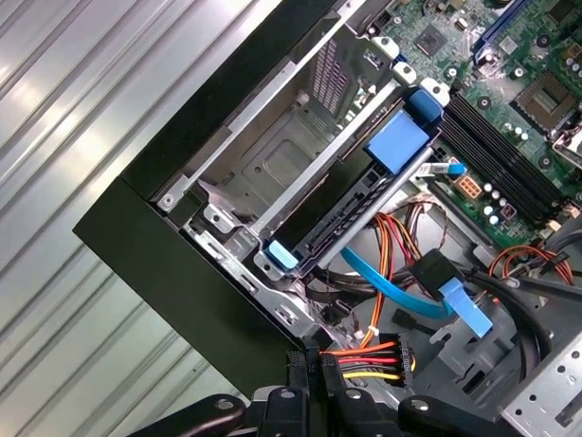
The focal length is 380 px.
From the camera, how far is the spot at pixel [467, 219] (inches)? about 13.3 inches
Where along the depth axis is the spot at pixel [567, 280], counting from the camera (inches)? about 11.3 inches
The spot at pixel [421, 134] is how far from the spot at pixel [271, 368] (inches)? about 5.4 inches
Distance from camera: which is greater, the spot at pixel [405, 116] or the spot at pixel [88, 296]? the spot at pixel [88, 296]
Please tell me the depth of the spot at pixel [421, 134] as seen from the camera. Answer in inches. about 7.5 inches
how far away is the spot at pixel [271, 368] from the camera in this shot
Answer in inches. about 6.9 inches
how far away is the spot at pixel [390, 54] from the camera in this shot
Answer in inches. about 7.5 inches
